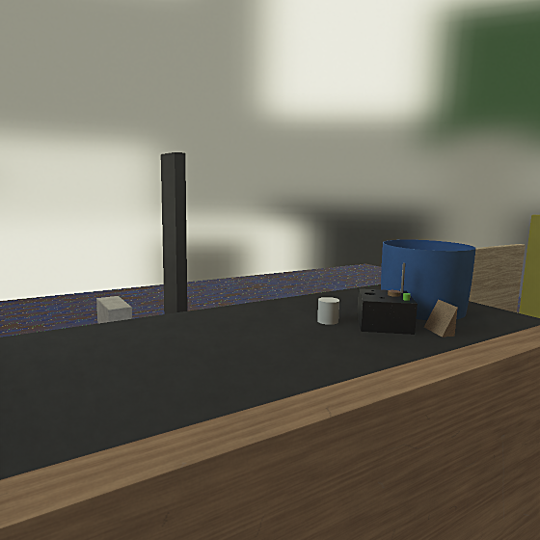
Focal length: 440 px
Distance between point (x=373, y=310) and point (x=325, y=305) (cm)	10.4 cm
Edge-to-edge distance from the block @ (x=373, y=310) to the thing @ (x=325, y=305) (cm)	4.4 cm
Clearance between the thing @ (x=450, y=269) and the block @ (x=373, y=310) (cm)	0.8 cm
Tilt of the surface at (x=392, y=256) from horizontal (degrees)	90 degrees
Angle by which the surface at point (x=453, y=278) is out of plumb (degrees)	1 degree
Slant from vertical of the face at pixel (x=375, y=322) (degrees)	0 degrees
